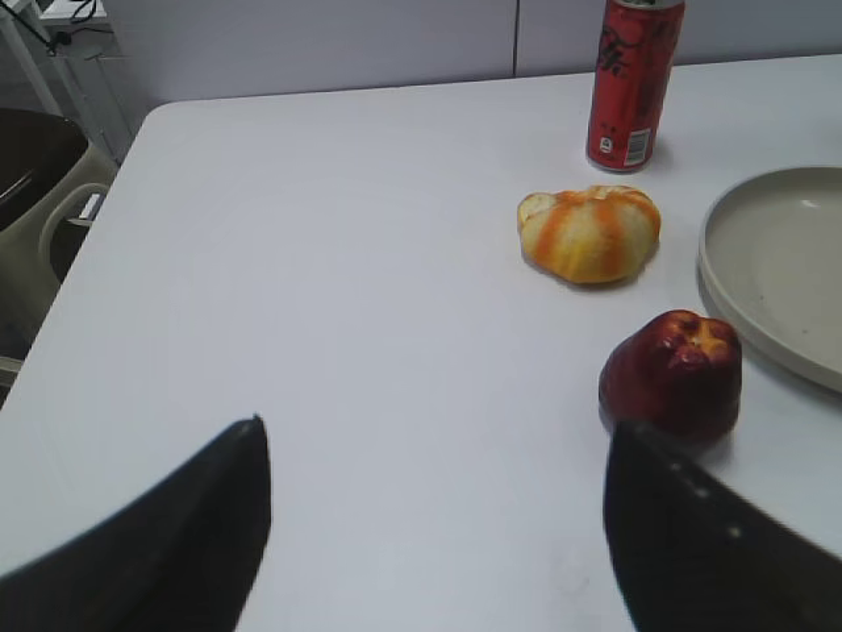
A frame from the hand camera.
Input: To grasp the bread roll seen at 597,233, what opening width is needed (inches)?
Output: 3.7 in.
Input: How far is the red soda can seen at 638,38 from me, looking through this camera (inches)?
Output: 18.7 in.
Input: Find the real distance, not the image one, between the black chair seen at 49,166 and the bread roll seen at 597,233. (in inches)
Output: 32.5 in.
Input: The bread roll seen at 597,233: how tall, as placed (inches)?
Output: 1.8 in.
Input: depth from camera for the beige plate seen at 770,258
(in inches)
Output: 18.1 in.
